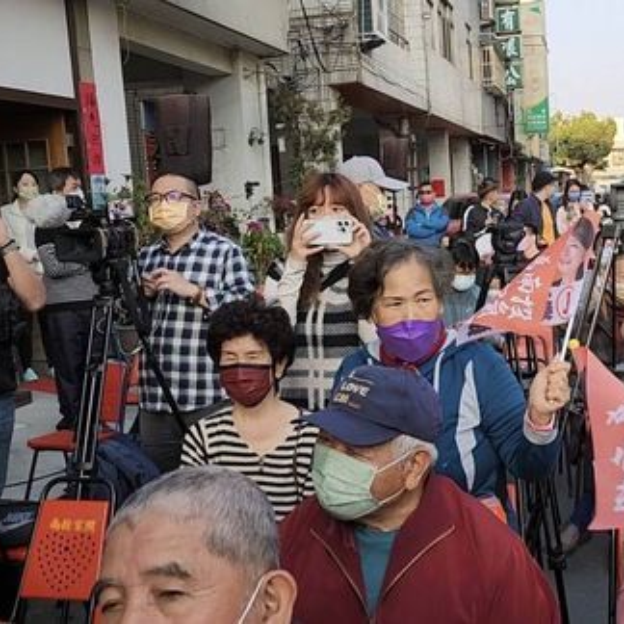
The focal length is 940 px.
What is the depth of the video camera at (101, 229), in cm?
365.0
